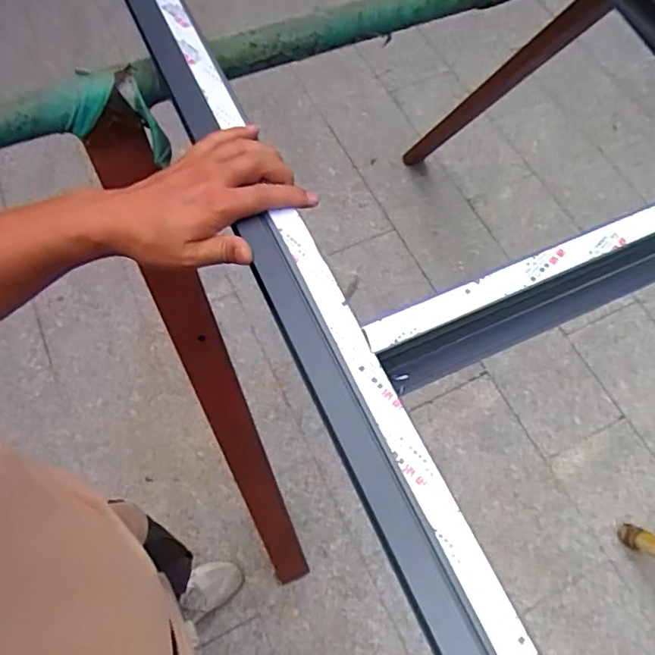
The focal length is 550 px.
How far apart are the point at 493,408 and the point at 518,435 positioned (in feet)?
0.345

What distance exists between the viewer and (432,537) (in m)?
0.393

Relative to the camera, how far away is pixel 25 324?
1.813m

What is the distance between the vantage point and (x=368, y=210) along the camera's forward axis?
78.65 inches

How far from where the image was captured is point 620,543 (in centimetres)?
150.7

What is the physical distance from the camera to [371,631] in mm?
1412

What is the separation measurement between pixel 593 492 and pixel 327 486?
0.751 m

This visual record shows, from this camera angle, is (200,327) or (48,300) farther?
(48,300)

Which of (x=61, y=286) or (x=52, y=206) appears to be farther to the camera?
(x=61, y=286)

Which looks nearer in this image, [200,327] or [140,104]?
[140,104]

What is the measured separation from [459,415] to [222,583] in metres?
0.811

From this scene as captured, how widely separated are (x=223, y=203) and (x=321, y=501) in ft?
3.935

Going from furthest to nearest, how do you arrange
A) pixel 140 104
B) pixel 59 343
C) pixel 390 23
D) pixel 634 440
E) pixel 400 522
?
pixel 59 343 > pixel 634 440 > pixel 390 23 > pixel 140 104 > pixel 400 522

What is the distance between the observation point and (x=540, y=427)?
165.7cm

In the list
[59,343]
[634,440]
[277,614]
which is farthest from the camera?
[59,343]

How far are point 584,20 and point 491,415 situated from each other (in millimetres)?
1046

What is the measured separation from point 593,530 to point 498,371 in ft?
1.669

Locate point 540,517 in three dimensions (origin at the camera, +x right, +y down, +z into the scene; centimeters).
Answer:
(59.4, 53.0, 154.6)

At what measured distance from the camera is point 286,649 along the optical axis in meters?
1.386

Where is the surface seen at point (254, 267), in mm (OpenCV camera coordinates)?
(-67, -55, 506)

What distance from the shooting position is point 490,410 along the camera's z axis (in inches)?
66.10

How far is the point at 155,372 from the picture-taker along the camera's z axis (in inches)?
67.14

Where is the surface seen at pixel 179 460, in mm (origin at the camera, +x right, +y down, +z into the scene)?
(-427, 383, 1596)
